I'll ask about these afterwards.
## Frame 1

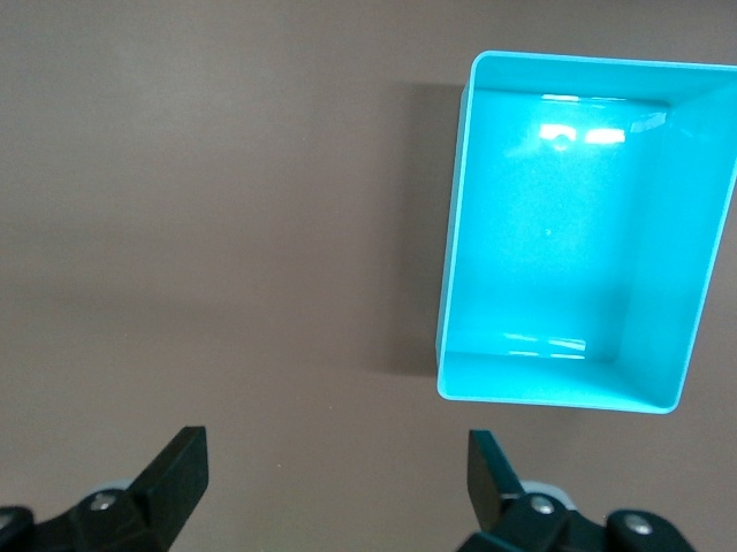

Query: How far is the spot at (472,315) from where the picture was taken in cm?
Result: The camera sees the spot at (472,315) at a depth of 53 cm.
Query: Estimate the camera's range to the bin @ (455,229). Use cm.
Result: The bin @ (455,229) has a depth from the camera of 41 cm.
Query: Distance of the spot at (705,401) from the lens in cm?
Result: Along the camera's viewing axis, the spot at (705,401) is 54 cm out.
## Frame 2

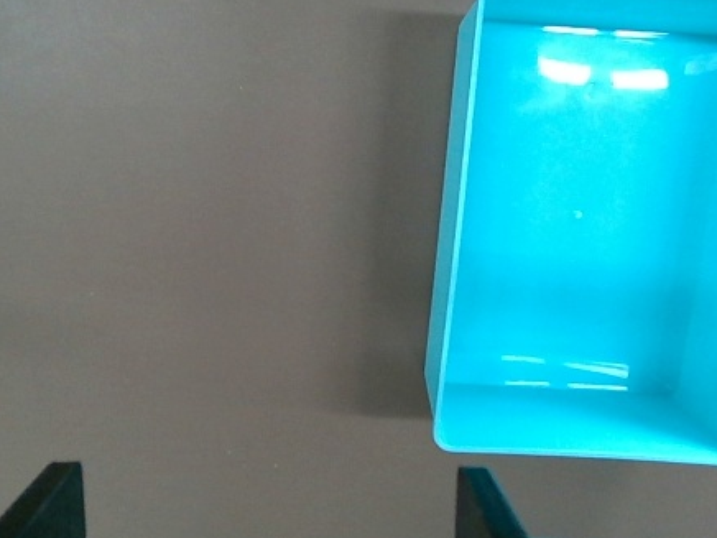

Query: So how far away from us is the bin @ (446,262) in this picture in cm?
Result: From the viewpoint of this photo, the bin @ (446,262) is 46 cm away.
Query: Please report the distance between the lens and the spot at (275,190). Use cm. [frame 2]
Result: Seen from the camera, the spot at (275,190) lies at a depth of 51 cm.
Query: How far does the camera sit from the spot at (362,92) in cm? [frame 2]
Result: From where the picture was taken, the spot at (362,92) is about 50 cm away.
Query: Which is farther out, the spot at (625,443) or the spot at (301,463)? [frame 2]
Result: Between the spot at (625,443) and the spot at (301,463), the greater distance from the camera belongs to the spot at (301,463).
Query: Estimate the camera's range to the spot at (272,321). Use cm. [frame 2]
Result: The photo places the spot at (272,321) at a depth of 53 cm.
